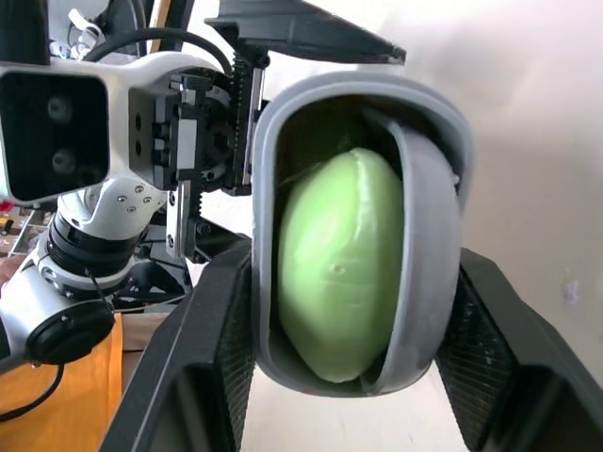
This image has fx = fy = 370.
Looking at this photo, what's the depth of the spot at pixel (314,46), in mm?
98
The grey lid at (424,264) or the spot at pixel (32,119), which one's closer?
grey lid at (424,264)
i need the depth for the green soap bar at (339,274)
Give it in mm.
61
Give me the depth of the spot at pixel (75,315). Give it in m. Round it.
0.30
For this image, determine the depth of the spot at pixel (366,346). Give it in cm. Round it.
7
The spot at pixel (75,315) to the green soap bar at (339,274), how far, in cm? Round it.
32
